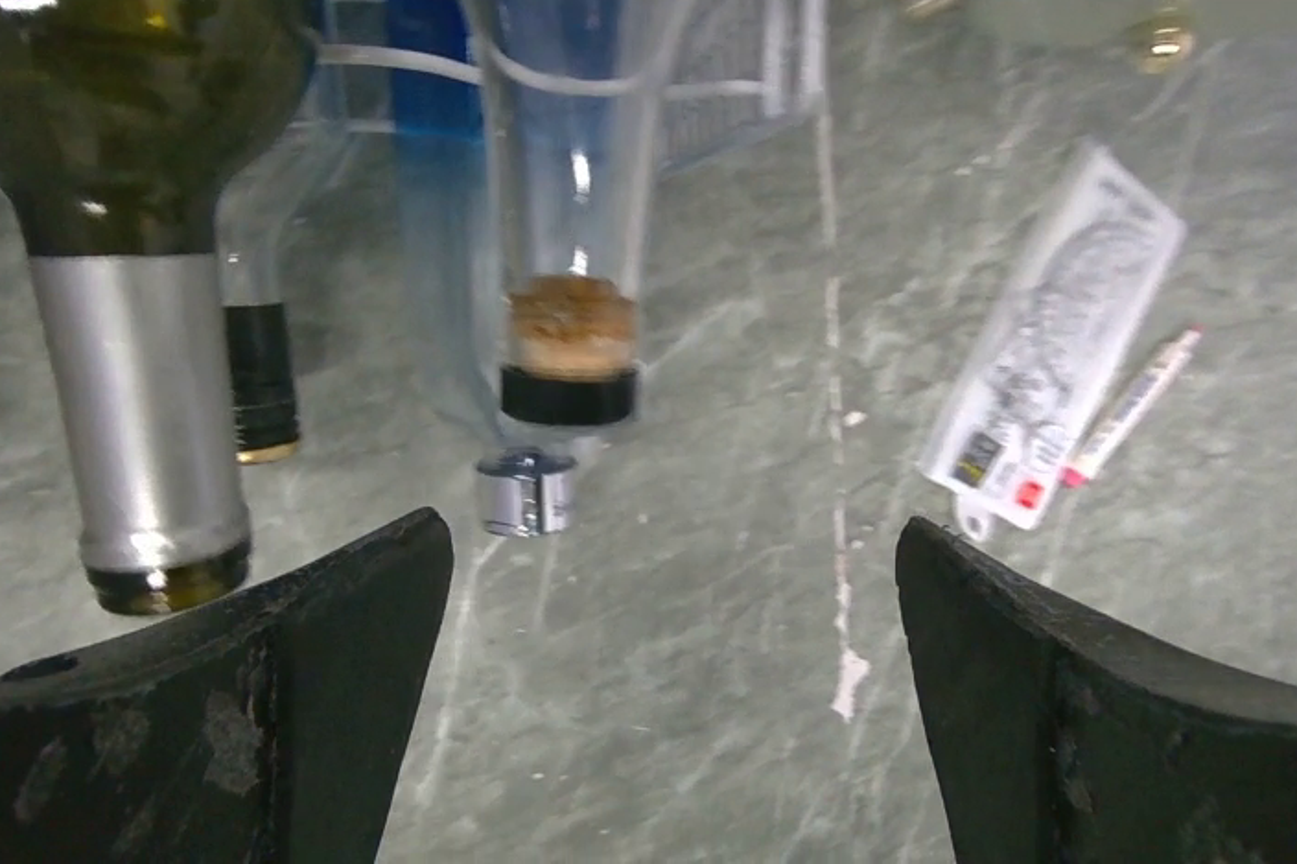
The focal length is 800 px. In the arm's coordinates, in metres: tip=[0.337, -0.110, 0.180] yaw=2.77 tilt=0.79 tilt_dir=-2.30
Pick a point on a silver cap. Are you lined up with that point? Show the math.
Silver cap: pixel (525, 494)
Going straight down, the gripper lands at: (541, 402)
Offset right in the picture ≈ -0.013 m
Offset up in the picture ≈ -0.024 m
Picture right, in the arm's axes = (cos(yaw), sin(yaw)) = (cos(2.77), sin(2.77)) = (-0.932, 0.363)
Picture up, in the arm's axes = (-sin(yaw), cos(yaw)) = (-0.363, -0.932)
Move = offset right * picture right + offset up * picture up = -0.013 * (-0.932, 0.363) + (-0.024) * (-0.363, -0.932) = (0.021, 0.018) m
New position = tip + move = (0.337, -0.110) + (0.021, 0.018) = (0.358, -0.092) m
Distance to move = sqrt(0.021^2 + 0.018^2) = 0.028 m
Lined up (within 0.02 m)? 0.028 >= 0.02, so no
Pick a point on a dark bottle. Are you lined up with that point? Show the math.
Dark bottle: pixel (111, 164)
Going straight down, the gripper lands at: (541, 402)
Offset right in the picture ≈ -0.091 m
Offset up in the picture ≈ 0.062 m
Picture right, in the arm's axes = (cos(yaw), sin(yaw)) = (cos(2.77), sin(2.77)) = (-0.932, 0.363)
Picture up, in the arm's axes = (-sin(yaw), cos(yaw)) = (-0.363, -0.932)
Move = offset right * picture right + offset up * picture up = -0.091 * (-0.932, 0.363) + 0.062 * (-0.363, -0.932) = (0.062, -0.091) m
New position = tip + move = (0.337, -0.110) + (0.062, -0.091) = (0.399, -0.201) m
Distance to move = sqrt(0.062^2 + (-0.091)^2) = 0.110 m
Lined up (within 0.02 m)? 0.110 >= 0.02, so no
